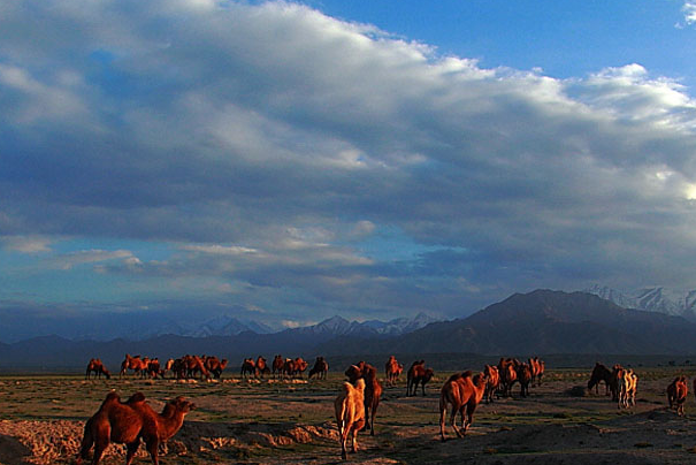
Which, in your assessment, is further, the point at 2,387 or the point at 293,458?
the point at 2,387

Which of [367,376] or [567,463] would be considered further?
[367,376]

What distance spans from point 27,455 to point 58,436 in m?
1.30

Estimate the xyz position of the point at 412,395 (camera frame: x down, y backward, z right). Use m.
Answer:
(9.87, -41.99, 3.88)

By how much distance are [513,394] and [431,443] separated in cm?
2476

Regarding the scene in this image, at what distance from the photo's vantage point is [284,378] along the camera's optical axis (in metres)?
72.1

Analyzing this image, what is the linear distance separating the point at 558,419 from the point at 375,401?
37.2 ft

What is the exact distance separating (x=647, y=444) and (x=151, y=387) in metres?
38.6

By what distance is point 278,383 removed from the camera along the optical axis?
195 ft

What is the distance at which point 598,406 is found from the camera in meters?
39.2

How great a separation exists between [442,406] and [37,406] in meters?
17.7

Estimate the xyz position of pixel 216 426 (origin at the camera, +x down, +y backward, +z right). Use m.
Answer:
(6.23, -22.26, -4.18)

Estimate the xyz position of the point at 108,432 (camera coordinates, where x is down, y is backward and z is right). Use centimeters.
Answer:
(450, -1566, -536)

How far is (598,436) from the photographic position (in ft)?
72.7

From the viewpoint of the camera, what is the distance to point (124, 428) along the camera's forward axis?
16.0m

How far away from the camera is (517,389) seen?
53101 millimetres

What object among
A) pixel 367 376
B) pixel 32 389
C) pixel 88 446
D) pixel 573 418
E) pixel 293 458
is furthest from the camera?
pixel 32 389

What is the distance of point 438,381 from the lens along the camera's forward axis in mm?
67562

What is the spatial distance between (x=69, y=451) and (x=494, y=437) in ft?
44.0

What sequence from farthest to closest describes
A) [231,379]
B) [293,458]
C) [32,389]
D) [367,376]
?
[231,379] → [32,389] → [367,376] → [293,458]

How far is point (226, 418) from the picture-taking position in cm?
2837

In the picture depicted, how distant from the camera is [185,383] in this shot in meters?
58.0

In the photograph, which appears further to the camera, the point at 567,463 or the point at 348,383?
the point at 348,383
